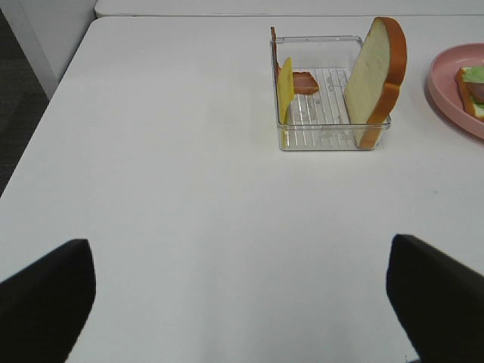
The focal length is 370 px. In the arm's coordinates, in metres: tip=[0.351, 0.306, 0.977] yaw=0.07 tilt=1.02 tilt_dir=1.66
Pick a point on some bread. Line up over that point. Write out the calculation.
Bread: at (372, 90)
Where the gripper would land: below the picture
Offset right in the picture ≈ 0.153 m
Offset up in the picture ≈ 0.288 m
Picture right, in the arm's axes = (cos(yaw), sin(yaw)) = (cos(0.07), sin(0.07)) = (0.998, 0.070)
Picture up, in the arm's axes = (-sin(yaw), cos(yaw)) = (-0.070, 0.998)
Move = offset right * picture right + offset up * picture up = 0.153 * (0.998, 0.070) + 0.288 * (-0.070, 0.998) = (0.133, 0.298) m
New position = tip + move = (0.351, 0.306) + (0.133, 0.298) = (0.484, 0.604) m
Length of the move = sqrt(0.133^2 + 0.298^2) = 0.326 m
Already lined up (within 0.02 m)? 0.326 >= 0.02, so no
